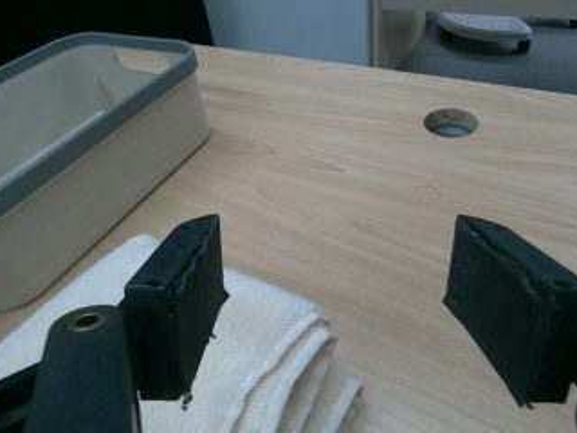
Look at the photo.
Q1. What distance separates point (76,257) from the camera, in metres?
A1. Roughly 0.303 m.

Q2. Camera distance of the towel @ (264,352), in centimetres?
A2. It's 17.1 cm away.

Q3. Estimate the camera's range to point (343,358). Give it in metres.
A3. 0.222 m, roughly.

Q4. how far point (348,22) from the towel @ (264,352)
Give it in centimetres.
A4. 144.8 cm or so.

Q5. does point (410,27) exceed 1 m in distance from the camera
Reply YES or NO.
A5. YES

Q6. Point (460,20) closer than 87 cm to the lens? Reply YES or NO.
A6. NO

